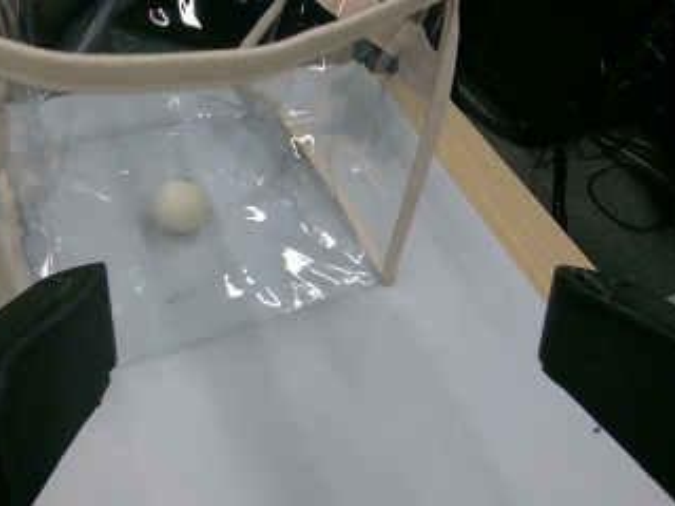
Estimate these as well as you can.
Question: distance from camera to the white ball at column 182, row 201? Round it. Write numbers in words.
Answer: Thirteen inches

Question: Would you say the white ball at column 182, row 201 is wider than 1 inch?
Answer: Yes

